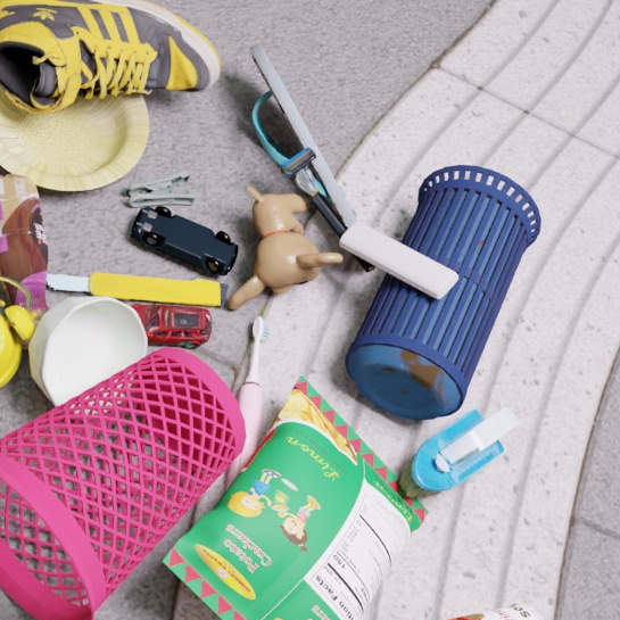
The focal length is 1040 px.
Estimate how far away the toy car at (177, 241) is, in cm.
108.9
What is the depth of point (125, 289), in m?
1.056
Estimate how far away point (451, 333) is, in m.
1.030
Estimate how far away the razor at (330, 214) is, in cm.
109.2
